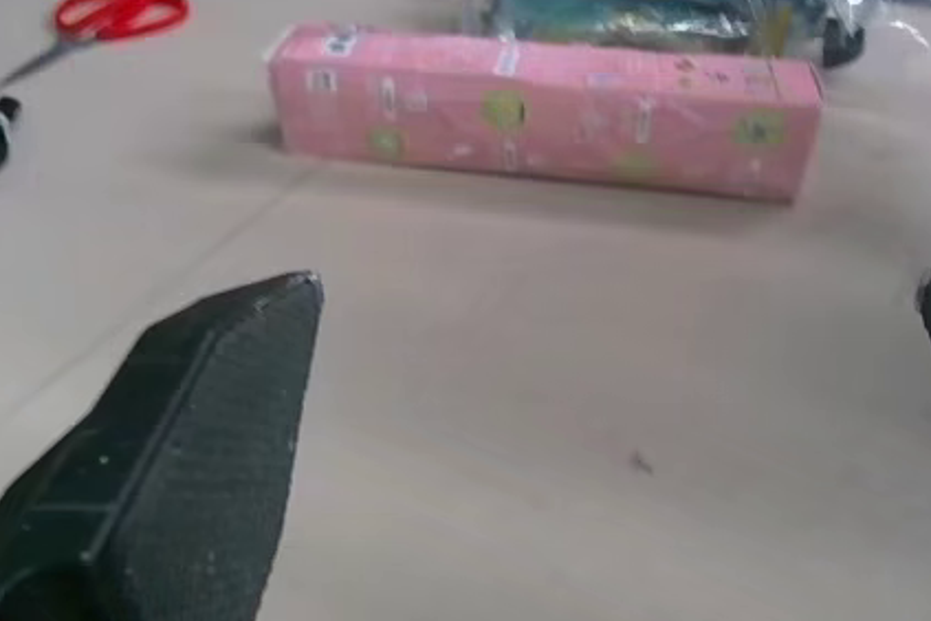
Give your best guess for how wide the pink carton is. Use metres.
0.061 m
real length of the pink carton in metres?
0.252 m
Tell me the distance from the viewpoint to the pink carton. Use metres.
0.395 m
